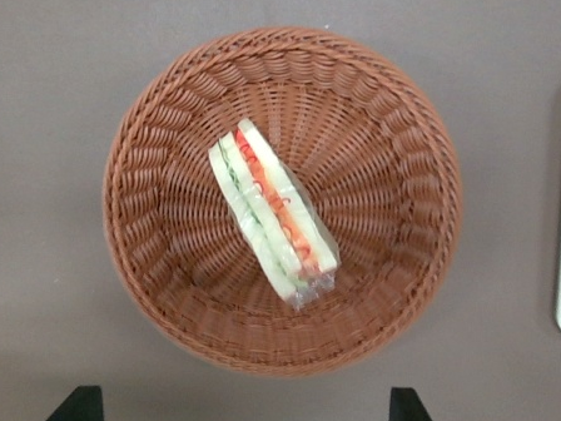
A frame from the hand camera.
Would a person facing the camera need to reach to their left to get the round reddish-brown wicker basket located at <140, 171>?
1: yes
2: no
2

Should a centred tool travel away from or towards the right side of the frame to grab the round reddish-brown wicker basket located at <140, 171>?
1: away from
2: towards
1

